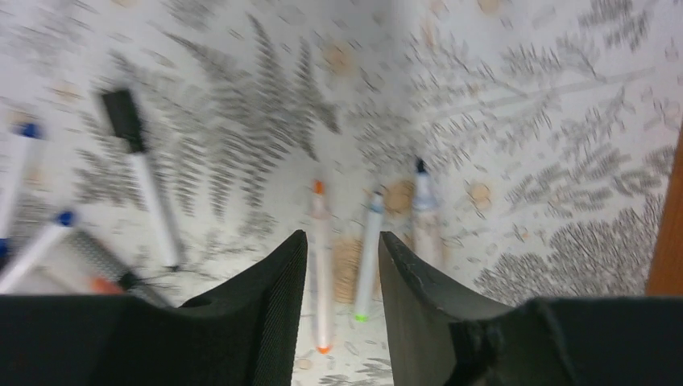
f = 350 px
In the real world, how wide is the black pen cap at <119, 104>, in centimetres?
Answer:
1.4 centimeters
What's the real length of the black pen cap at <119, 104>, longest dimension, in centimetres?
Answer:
3.2 centimeters
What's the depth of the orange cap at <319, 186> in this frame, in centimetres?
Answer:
19.1 centimeters
